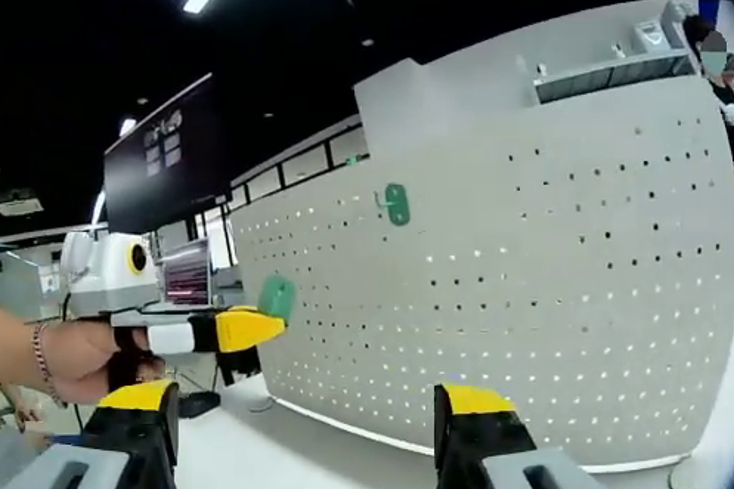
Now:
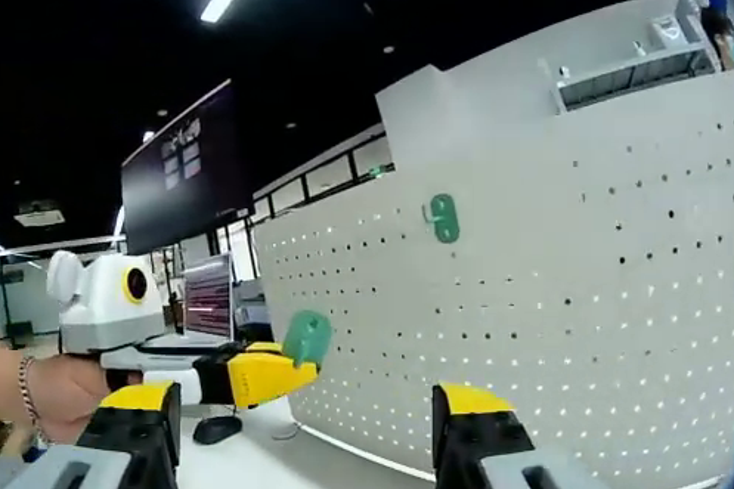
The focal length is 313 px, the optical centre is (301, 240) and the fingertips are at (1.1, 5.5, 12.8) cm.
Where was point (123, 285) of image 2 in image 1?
[128, 258]
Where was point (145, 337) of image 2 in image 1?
[144, 303]
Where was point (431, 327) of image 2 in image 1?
[390, 300]
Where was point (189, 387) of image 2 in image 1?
[184, 338]
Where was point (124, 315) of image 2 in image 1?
[129, 283]
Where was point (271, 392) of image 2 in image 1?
[248, 340]
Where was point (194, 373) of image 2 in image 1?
[188, 326]
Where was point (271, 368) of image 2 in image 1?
[248, 322]
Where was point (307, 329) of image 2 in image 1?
[276, 292]
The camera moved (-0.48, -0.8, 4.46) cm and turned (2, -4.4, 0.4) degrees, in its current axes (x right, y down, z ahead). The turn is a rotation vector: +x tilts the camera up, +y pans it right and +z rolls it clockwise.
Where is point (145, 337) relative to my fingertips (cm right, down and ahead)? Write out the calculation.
Match in image 1: (144, 303)
Lens distortion: too large to triangulate
Estimated depth: about 19.9 cm
Right of the camera: about -11.3 cm
Down from the camera: about 7.0 cm
From the fingertips = (right, down, depth) - fingertips = (-11.3, 7.0, 19.9) - (1.1, 5.5, 12.8) = (-12.4, 1.5, 7.1) cm
Between the fingers? no
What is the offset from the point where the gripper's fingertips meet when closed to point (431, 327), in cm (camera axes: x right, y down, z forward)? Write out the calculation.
Match in image 1: (390, 300)
Lens distortion: too large to triangulate
Estimated depth: about 28.4 cm
Right of the camera: about 13.0 cm
Down from the camera: about 8.6 cm
From the fingertips = (right, down, depth) - fingertips = (13.0, 8.6, 28.4) - (1.1, 5.5, 12.8) = (11.9, 3.1, 15.6) cm
Between the fingers? no
